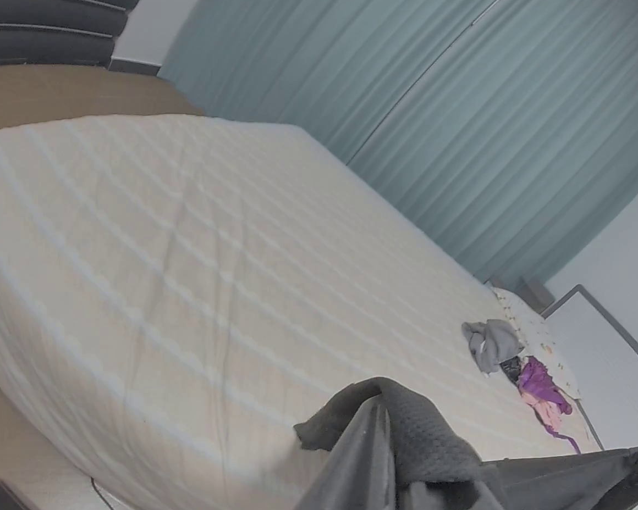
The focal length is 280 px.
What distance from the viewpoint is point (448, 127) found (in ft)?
5.013

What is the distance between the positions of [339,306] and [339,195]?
0.598 meters

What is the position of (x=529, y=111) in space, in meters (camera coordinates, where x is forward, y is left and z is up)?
(1.318, -1.239, 0.913)

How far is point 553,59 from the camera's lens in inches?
44.70

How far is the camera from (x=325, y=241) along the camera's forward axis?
28.80 inches

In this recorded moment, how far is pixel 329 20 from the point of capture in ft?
4.867

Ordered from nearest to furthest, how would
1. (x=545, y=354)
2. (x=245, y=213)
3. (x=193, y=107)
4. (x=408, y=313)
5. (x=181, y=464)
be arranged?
1. (x=181, y=464)
2. (x=245, y=213)
3. (x=408, y=313)
4. (x=545, y=354)
5. (x=193, y=107)

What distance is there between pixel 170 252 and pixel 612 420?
1.672 metres

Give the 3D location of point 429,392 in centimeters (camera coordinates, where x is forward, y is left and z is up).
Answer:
(51.1, -21.2, -28.2)

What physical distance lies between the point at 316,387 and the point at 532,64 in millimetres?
2014

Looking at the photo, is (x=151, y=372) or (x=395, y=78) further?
(x=395, y=78)

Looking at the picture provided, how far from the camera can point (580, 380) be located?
98.3 centimetres

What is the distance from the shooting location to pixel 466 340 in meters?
0.791

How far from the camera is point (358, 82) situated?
5.204 ft

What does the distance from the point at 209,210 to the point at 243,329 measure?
25.2 cm

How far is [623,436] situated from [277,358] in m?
1.449

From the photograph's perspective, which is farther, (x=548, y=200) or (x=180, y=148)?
(x=548, y=200)

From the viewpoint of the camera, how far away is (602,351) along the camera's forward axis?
949mm

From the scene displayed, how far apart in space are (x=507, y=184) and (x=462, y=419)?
1.612 m

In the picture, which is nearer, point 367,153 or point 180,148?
point 180,148

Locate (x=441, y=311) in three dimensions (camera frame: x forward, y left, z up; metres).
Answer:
(0.840, -0.383, -0.183)

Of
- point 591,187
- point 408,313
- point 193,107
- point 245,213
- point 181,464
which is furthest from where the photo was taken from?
point 193,107

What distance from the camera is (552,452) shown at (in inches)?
21.48
